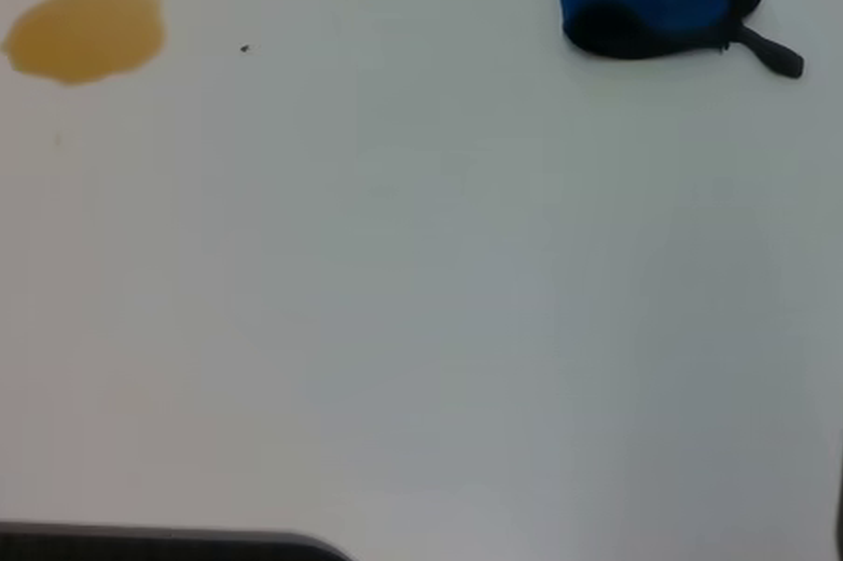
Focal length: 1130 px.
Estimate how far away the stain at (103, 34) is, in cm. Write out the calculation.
Actual size ~ 8.1 cm
Edges: (4, 40), (162, 32)
Size in pixels = sqrt((162 - 4)**2 + (40 - 32)**2) = 158 px
Distance = focal length * actual size / size in pixels = 1130 * 8.1 / 158 = 57.9 cm
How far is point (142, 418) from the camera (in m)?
0.490
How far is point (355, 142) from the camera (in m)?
0.563
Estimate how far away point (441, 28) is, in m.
0.601
